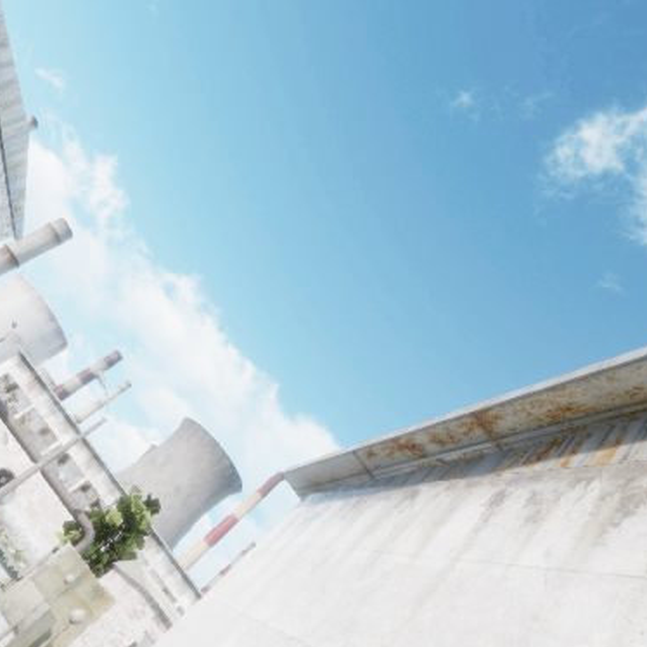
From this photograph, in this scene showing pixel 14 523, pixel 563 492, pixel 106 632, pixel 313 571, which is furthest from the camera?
pixel 14 523

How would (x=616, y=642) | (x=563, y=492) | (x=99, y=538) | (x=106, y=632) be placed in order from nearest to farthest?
(x=616, y=642)
(x=563, y=492)
(x=106, y=632)
(x=99, y=538)

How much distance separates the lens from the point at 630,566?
4099 mm

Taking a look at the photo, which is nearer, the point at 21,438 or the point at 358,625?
the point at 358,625

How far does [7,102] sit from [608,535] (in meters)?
24.3

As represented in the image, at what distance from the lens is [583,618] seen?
3.93 m

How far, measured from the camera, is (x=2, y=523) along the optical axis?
143ft

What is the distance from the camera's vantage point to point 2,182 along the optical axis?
83.0 feet

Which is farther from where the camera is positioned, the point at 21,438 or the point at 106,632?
the point at 21,438

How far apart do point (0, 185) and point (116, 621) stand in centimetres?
2055

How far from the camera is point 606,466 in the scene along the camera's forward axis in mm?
5400

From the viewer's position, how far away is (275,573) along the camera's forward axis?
8306 mm

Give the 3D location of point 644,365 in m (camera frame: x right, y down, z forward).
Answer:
(2.87, 0.39, 5.48)

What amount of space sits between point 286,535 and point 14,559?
41102 mm

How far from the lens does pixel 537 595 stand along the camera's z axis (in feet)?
14.4

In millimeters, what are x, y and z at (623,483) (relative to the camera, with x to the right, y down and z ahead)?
(2466, 1351, 5003)

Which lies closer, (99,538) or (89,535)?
(89,535)

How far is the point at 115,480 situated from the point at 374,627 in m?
49.0

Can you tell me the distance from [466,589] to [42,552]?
1964 inches

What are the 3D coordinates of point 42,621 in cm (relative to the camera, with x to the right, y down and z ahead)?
(-1017, 1073, 1863)

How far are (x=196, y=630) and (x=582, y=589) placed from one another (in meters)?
6.29

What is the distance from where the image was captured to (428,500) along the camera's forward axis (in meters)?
7.18

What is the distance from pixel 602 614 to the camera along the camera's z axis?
3.86m
